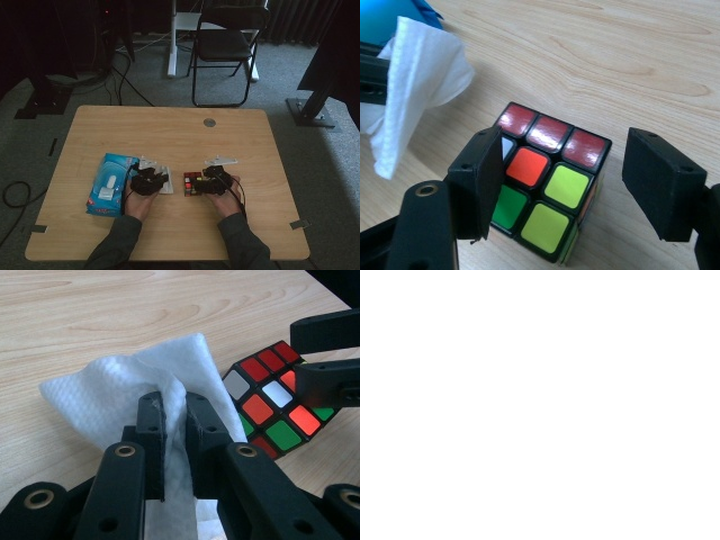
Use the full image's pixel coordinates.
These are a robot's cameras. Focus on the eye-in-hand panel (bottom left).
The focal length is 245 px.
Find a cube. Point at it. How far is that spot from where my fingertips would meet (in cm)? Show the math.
Where the fingertips would meet: at (169, 421), depth ≈ 11.4 cm
Cube: at (270, 410), depth ≈ 12.9 cm
Ahead = object depth − fingertip depth = 12.9 − 11.4 = 1.5 cm
Right of the fingertips ≈ 5.5 cm
Down from the fingertips ≈ -0.5 cm
Straight-line distance = √(ahead² + right² + down²) = √(1.5² + 5.5² + (-0.5)²) = 5.7 cm
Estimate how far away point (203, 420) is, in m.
0.076
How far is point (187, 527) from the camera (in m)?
0.081
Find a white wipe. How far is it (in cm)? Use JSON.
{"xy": [135, 388], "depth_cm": 9.5}
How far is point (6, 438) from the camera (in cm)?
13.9
